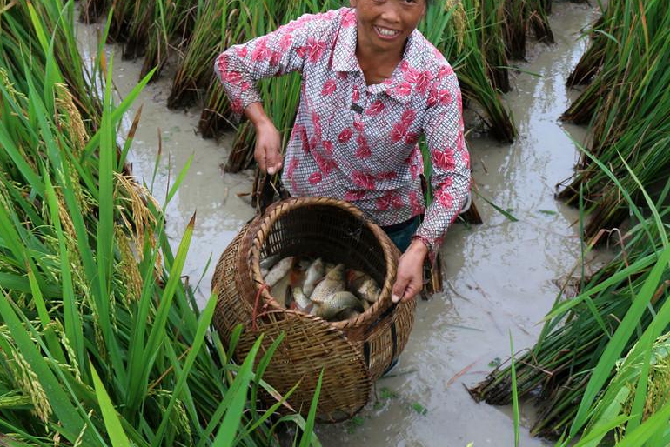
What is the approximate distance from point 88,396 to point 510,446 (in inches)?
49.3

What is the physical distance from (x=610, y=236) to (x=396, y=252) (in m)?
1.10

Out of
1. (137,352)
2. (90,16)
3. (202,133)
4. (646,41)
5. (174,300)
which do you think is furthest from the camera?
(90,16)

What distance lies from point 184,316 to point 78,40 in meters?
2.49

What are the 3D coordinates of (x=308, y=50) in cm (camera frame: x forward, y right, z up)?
(200, -7, 45)

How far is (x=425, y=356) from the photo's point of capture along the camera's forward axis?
2344 millimetres

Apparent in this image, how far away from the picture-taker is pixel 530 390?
217 cm

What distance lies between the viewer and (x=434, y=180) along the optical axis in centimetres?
195

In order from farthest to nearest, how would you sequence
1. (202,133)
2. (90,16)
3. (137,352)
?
(90,16) > (202,133) > (137,352)

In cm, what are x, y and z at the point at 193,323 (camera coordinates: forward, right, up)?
(164, -29, -21)

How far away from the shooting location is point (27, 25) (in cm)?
242

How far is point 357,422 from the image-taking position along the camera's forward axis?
2.13 metres

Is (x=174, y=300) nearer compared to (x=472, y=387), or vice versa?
(x=174, y=300)

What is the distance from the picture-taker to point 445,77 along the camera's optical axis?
6.32 feet

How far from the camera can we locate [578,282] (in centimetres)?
250

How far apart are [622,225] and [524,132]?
69 cm

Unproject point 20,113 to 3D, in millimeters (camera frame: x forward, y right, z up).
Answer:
(1748, -702, 247)

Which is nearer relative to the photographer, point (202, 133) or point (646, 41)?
point (646, 41)

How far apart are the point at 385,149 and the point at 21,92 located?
37.4 inches

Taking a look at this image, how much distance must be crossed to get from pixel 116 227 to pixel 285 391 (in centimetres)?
57

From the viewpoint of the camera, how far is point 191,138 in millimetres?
3127

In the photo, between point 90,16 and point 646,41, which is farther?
point 90,16

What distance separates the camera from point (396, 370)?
2.30m
